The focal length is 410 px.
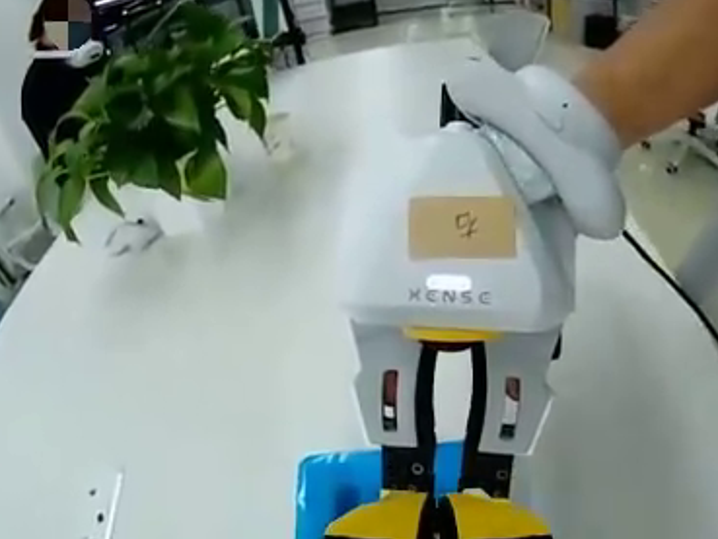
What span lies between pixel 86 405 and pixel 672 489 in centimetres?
58.9

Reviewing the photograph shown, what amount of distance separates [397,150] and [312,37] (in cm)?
687.8

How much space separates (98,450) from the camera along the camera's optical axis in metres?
0.346

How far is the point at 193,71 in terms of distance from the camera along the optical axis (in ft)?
1.412

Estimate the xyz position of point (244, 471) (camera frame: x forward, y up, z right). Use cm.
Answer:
(29.8, -16.0, -10.0)

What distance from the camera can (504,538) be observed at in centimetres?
6.9

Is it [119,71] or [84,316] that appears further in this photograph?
[84,316]

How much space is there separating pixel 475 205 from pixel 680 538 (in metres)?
0.273

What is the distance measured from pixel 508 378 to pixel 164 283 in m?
0.516

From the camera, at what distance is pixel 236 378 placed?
1.238 ft

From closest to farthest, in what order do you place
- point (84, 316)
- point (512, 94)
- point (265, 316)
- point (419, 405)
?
1. point (512, 94)
2. point (419, 405)
3. point (265, 316)
4. point (84, 316)

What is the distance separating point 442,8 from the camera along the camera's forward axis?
17.362ft

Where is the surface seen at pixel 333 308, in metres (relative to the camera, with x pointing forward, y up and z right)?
(0.417, -0.039, -0.026)

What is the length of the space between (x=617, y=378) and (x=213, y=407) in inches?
14.14

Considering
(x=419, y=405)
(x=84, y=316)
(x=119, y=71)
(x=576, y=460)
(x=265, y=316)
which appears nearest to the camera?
(x=419, y=405)

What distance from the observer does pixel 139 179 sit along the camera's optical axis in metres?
0.449

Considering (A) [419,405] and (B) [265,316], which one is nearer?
(A) [419,405]

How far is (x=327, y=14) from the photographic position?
5.604 meters

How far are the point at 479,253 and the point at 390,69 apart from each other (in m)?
1.251

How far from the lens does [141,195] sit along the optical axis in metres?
0.577

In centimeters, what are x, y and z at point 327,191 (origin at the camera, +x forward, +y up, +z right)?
(61.0, 11.6, -4.8)

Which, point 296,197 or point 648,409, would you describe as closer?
point 648,409

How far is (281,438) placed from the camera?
31.6cm
